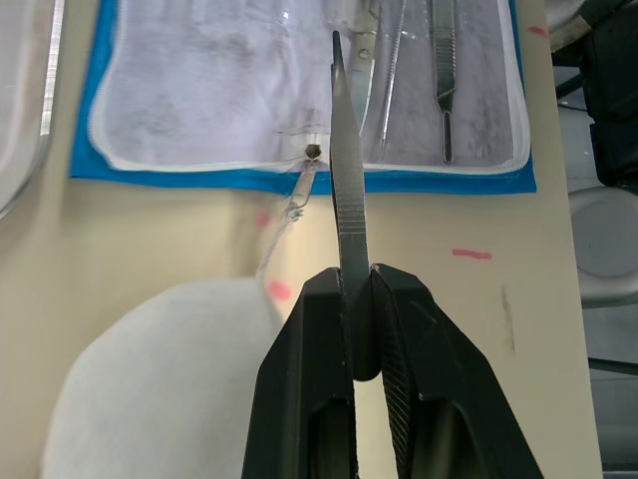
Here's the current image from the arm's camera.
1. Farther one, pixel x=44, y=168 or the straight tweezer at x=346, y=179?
pixel x=44, y=168
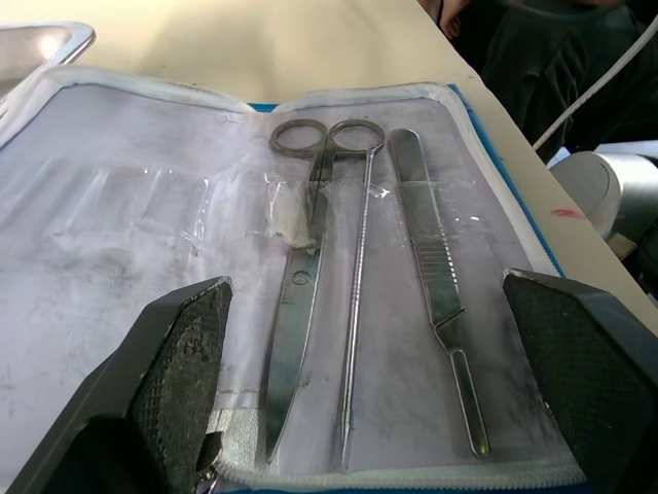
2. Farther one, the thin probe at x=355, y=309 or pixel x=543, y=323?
thin probe at x=355, y=309
